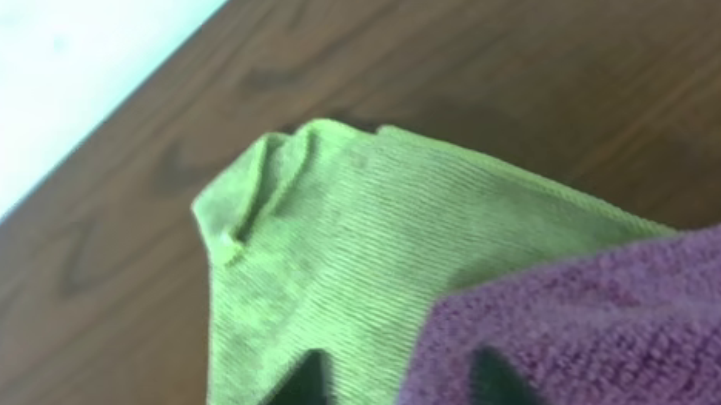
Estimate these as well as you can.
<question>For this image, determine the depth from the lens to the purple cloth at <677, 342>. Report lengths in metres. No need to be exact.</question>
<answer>It's about 0.11 metres away.</answer>
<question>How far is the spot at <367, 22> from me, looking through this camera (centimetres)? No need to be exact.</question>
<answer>Roughly 26 centimetres from the viewpoint.</answer>
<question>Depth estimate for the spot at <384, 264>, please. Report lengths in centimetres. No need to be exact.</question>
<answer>I'd say 17 centimetres.</answer>
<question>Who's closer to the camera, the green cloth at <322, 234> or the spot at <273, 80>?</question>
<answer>The green cloth at <322, 234> is nearer the lens.</answer>
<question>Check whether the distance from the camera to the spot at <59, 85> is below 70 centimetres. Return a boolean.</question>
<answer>True</answer>
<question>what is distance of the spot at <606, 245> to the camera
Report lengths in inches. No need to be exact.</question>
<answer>Its depth is about 6 inches.</answer>
